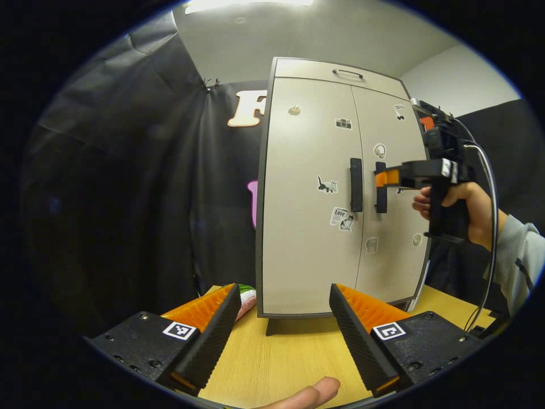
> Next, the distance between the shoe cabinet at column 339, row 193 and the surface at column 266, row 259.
25.7 cm.
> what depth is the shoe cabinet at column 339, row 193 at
41.8 cm.
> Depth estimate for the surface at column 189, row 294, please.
81.2 cm.
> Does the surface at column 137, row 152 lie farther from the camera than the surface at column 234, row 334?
Yes.
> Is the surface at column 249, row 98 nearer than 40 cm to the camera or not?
No.
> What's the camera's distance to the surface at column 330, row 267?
41.9 cm.
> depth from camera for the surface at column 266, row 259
42.5 cm.
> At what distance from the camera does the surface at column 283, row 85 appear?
44.1 cm.
